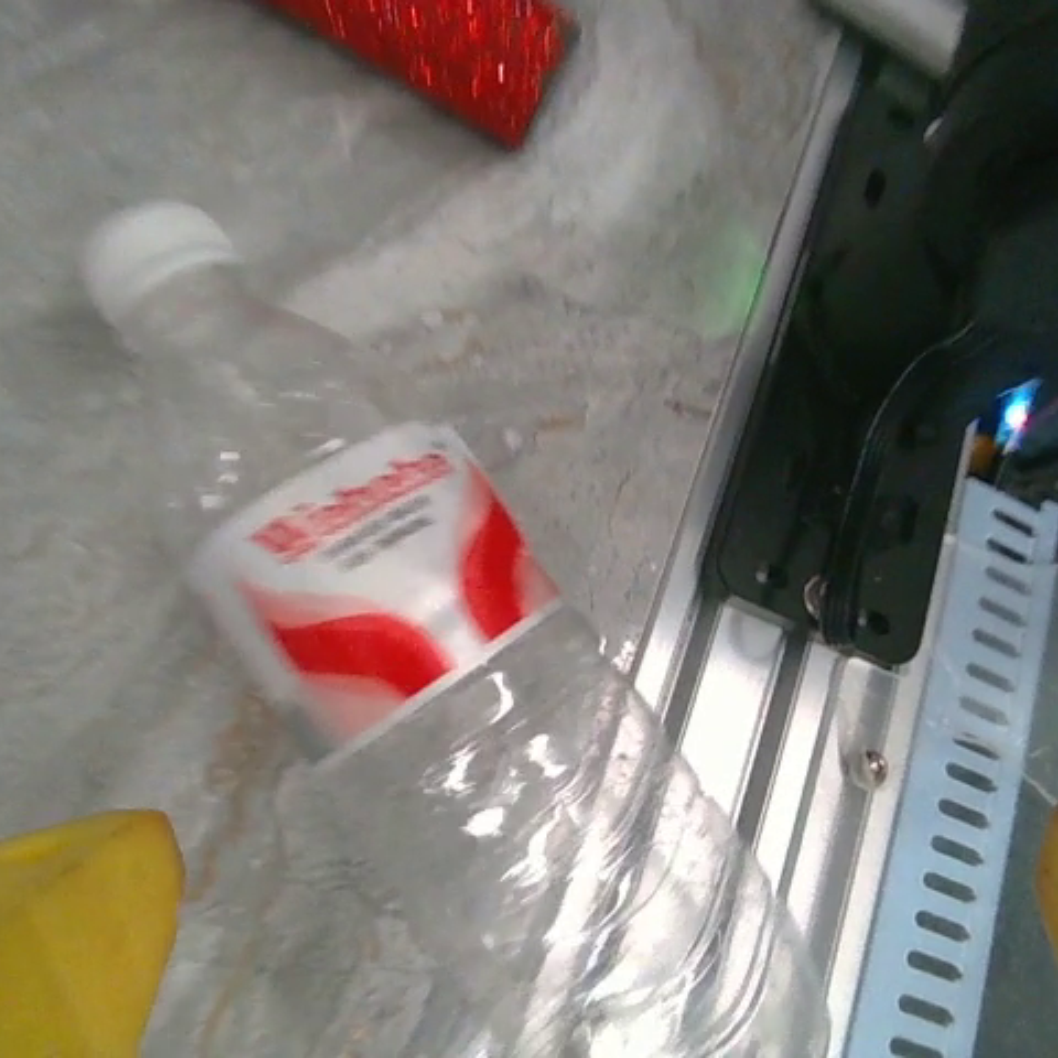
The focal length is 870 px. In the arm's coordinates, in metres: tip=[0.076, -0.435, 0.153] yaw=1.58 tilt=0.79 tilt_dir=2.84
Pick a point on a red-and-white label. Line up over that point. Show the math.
Red-and-white label: pixel (378, 574)
Where the gripper would land: (450, 822)
Offset right in the image: about -0.024 m
Offset up in the image: about 0.045 m
Image right, in the arm's axes = (cos(yaw), sin(yaw)) = (cos(1.58), sin(1.58)) = (-0.009, 1.000)
Image up, in the arm's axes = (-sin(yaw), cos(yaw)) = (-1.000, -0.009)
Move = offset right * image right + offset up * image up = -0.024 * (-0.009, 1.000) + 0.045 * (-1.000, -0.009) = (-0.045, -0.024) m
Target = tip + move = (0.076, -0.435) + (-0.045, -0.024) = (0.031, -0.459) m
Length of the move = sqrt((-0.045)^2 + (-0.024)^2) = 0.051 m
Lined up before the move (within 0.02 m)? 0.051 >= 0.02, so no
